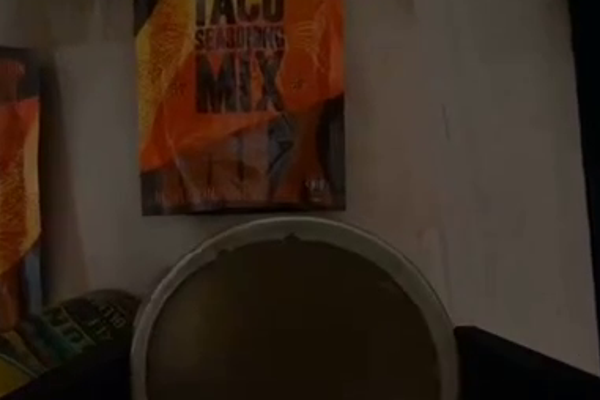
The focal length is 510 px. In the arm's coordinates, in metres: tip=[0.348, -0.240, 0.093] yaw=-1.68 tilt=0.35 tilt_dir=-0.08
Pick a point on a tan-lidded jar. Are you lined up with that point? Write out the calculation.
Tan-lidded jar: at (290, 377)
Spot straight below the gripper: (302, 353)
Gap right in the image ≈ -0.003 m
Gap up in the image ≈ -0.002 m
Image right, in the arm's axes = (cos(yaw), sin(yaw)) = (cos(-1.68), sin(-1.68)) = (-0.109, -0.994)
Image up, in the arm's axes = (-sin(yaw), cos(yaw)) = (0.994, -0.109)
Move = gap right × image right + gap up × image up = -0.003 × (-0.109, -0.994) + (-0.002) × (0.994, -0.109) = (-0.002, 0.003) m
Target = tip + move = (0.348, -0.240) + (-0.002, 0.003) = (0.346, -0.237) m
Length of the move = √((-0.002)² + 0.003²) = 0.004 m
Lined up (within 0.02 m)? 0.004 < 0.02, so yes
